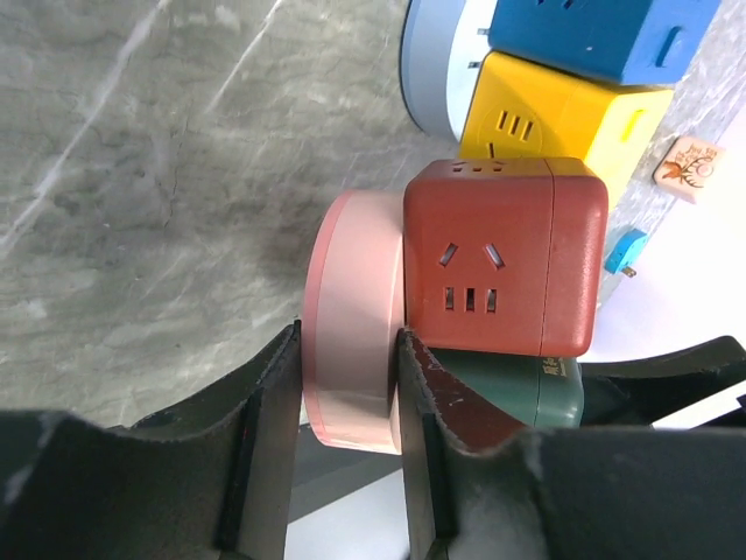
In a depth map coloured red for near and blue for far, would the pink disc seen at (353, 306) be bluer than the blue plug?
no
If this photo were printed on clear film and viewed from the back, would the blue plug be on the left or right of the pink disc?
left
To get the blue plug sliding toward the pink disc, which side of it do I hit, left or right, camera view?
right
